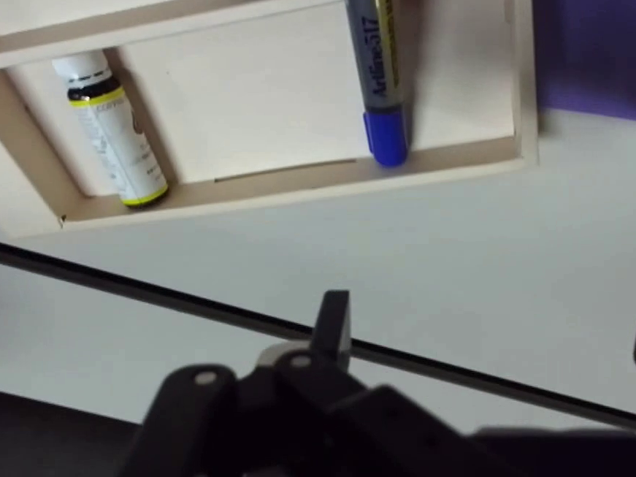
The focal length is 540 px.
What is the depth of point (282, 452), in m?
0.116
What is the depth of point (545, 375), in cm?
38.1
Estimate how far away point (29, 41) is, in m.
0.237
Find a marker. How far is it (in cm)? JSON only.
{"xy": [377, 67], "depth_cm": 22.4}
